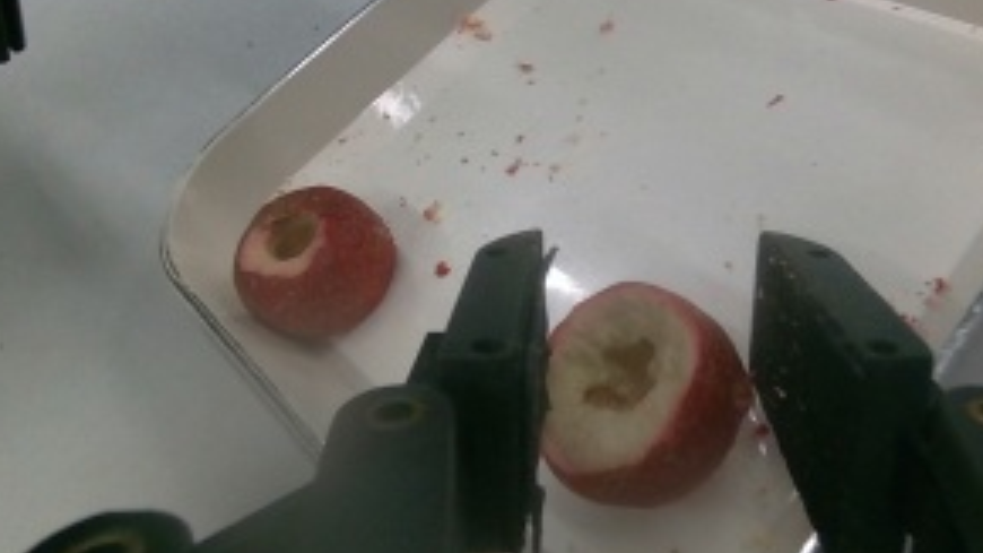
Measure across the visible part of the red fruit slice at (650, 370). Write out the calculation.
Actual span ≈ 2.7 cm
Edge pixels: (640, 507), (657, 287)
Span in the image = sqrt((657 - 640)^2 + (507 - 287)^2) = 221 px
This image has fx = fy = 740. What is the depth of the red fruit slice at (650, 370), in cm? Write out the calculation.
Depth = focal length * actual span / span in the image = 740 * 2.7 / 221 = 9.0 cm
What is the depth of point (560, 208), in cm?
15.0
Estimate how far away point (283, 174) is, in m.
0.177
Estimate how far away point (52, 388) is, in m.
0.166
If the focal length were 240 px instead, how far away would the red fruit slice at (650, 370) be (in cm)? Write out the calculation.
Depth = focal length * actual span / span in the image = 240 * 2.7 / 221 = 2.9 cm
